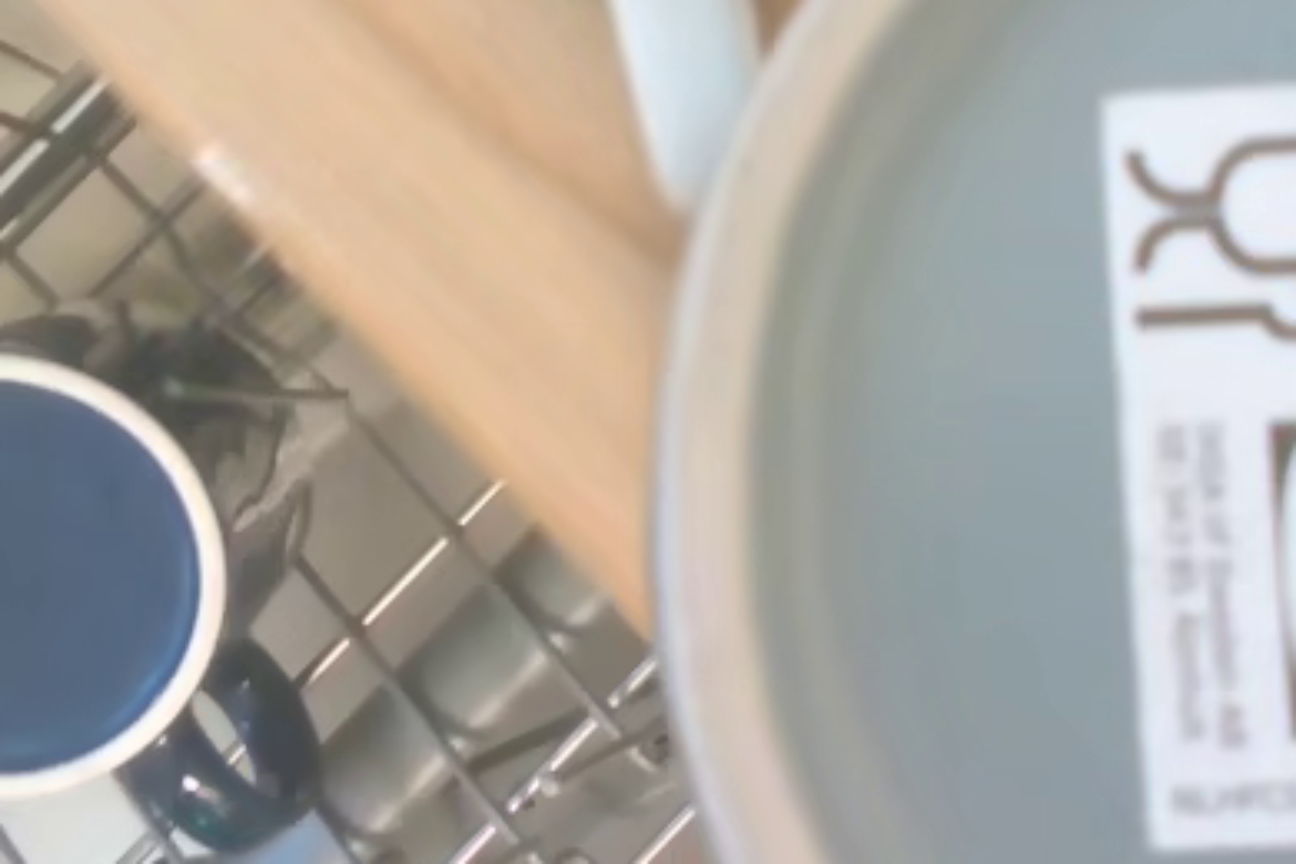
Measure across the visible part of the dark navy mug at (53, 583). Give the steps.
Actual span ≈ 8.0 cm
Endpoints: (12, 794), (94, 377)
Span in pixels = √((94 - 12)² + (794 - 377)²) = 425 px
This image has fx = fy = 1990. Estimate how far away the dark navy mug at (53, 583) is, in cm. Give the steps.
Distance = focal length × actual span / span in pixels = 1990 × 8.0 / 425 = 37.5 cm
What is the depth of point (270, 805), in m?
0.411
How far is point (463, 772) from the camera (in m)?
0.445
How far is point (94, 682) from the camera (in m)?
0.378
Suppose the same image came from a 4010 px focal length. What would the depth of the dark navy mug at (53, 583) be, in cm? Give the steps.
Distance = focal length × actual span / span in pixels = 4010 × 8.0 / 425 = 75.5 cm
